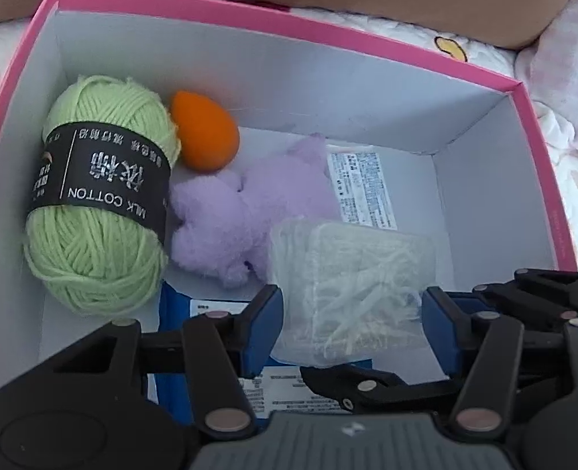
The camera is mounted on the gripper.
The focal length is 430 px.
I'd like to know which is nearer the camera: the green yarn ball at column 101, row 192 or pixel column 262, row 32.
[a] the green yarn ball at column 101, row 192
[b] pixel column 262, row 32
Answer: [a]
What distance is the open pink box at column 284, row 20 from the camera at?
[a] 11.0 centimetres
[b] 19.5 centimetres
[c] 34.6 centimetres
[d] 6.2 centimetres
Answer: [b]
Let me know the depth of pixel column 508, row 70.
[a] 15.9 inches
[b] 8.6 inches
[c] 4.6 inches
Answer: [a]
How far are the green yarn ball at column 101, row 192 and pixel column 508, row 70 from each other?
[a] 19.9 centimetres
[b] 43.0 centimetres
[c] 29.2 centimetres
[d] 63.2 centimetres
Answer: [b]
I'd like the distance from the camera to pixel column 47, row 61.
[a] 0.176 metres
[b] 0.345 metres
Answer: [a]
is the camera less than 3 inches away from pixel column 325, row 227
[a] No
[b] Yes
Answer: [a]
